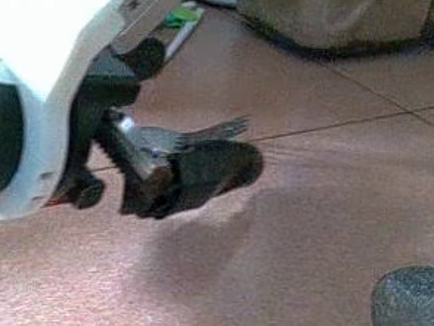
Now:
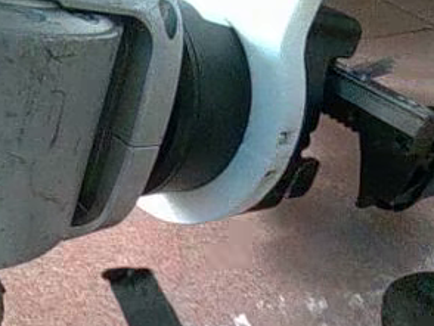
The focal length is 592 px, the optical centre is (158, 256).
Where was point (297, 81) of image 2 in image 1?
moved
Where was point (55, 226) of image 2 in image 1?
moved
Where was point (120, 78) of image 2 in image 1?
moved
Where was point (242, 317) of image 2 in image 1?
out of view
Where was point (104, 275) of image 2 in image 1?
out of view
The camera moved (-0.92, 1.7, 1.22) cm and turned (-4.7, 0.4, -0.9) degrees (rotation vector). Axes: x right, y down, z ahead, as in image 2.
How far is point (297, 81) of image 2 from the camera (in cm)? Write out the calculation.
In image 1: it moved, so can't triangulate
Depth by eye ≈ 13.1 cm
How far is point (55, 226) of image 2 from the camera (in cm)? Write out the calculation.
In image 1: it moved, so can't triangulate
Depth by eye ≈ 11.0 cm
